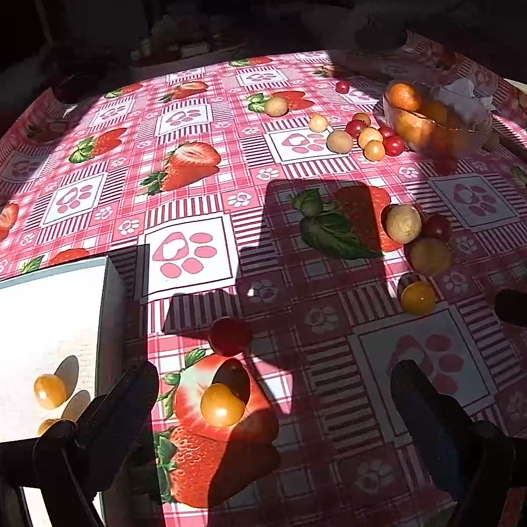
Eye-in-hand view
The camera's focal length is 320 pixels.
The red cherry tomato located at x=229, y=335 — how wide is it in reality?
approx. 2.3 centimeters
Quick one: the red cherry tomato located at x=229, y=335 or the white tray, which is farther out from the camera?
the white tray
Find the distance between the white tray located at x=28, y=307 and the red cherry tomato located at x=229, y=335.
approx. 16.8 centimeters
